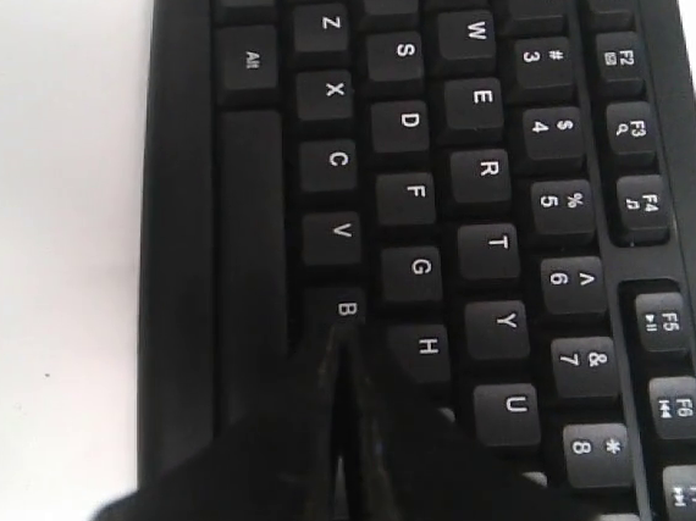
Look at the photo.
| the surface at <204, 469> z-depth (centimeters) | 7 |
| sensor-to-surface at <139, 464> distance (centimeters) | 15 |
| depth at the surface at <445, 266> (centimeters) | 15 |
